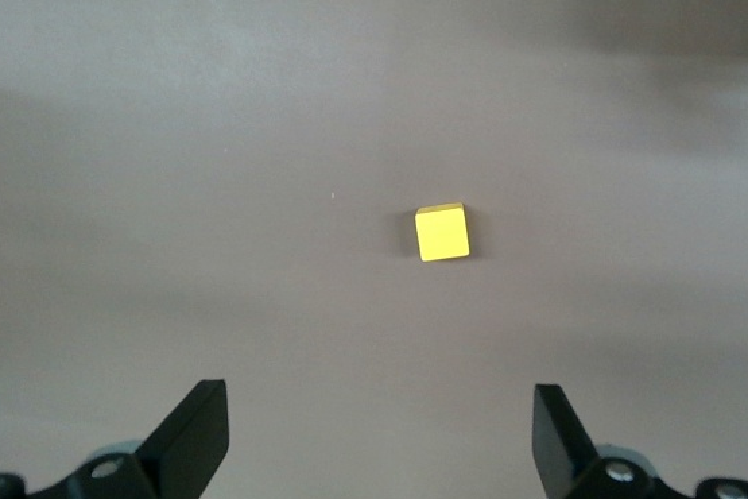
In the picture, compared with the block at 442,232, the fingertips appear lower.
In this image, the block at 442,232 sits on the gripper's right.
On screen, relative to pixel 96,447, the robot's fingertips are higher.
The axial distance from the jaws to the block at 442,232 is 36.9 centimeters.
